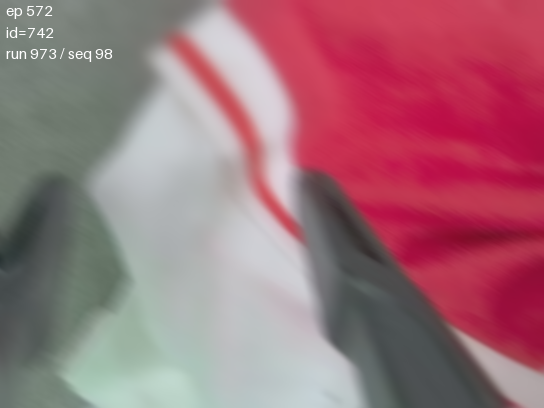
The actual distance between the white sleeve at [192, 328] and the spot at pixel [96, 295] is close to 3.6 cm.
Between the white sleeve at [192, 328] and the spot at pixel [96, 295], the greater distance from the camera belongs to the spot at pixel [96, 295].
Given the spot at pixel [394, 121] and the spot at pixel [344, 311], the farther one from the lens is the spot at pixel [394, 121].
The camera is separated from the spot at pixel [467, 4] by 12.3 cm.
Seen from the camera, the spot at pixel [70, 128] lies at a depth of 13.2 cm.
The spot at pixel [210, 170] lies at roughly 11.0 cm from the camera.
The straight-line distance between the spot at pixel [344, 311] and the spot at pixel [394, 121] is 6.1 cm.
